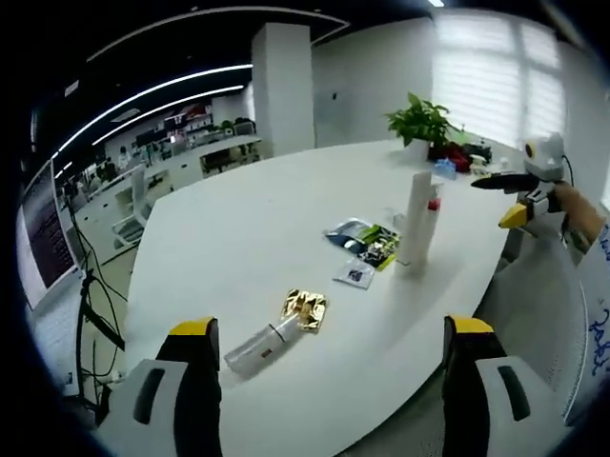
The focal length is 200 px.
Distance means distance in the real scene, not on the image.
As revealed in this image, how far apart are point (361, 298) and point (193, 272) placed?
34.9cm

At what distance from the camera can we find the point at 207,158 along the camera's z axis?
9.119ft

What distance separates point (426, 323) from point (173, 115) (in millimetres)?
5610

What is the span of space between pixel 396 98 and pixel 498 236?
2.470 m

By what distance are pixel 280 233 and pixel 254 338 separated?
0.904 feet

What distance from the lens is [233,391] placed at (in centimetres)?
18.1

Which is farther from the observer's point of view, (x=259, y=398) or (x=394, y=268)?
(x=394, y=268)

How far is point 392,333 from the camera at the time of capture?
0.250 meters

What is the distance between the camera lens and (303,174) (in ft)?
2.612

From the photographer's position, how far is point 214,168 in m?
2.951

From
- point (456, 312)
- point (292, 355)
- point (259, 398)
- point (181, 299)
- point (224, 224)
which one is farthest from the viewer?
point (224, 224)

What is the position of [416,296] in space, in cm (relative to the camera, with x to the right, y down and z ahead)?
(15.0, 10.4, 29.9)

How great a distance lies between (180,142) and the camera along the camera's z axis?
9.501 feet

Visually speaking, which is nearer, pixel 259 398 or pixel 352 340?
pixel 259 398

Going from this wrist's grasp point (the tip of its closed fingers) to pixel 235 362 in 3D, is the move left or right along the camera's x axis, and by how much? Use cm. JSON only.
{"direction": "left", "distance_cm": 10.8}

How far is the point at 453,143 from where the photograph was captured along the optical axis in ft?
2.845

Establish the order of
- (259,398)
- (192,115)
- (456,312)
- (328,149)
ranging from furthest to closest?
(192,115)
(328,149)
(456,312)
(259,398)

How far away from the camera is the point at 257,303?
30.5cm

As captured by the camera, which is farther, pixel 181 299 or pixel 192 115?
pixel 192 115

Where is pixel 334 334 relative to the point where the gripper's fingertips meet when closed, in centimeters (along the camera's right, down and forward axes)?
(1.5, 9.1, 13.4)

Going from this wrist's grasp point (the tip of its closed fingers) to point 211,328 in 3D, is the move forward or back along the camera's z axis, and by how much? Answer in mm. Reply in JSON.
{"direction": "back", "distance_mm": 45}

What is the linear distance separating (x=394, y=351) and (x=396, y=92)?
2800 millimetres

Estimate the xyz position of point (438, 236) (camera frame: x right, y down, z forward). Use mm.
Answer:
(269, 7, 424)

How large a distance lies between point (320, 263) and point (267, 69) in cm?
280.1

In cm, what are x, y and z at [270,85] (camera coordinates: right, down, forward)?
(-72.9, -197.6, 207.9)

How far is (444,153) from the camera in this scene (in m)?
0.891

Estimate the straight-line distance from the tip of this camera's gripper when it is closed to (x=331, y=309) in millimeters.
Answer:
181
